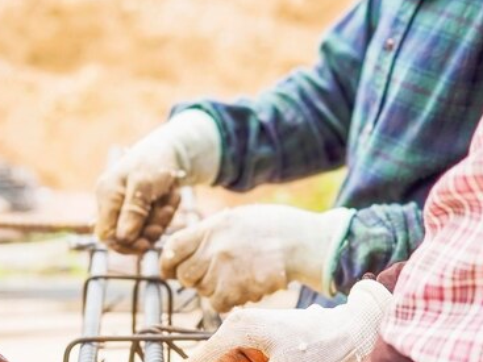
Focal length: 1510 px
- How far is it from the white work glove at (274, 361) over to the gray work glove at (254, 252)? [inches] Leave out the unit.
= 14.9
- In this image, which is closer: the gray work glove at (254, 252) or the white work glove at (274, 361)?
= white work glove
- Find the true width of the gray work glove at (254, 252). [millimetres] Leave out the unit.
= 90
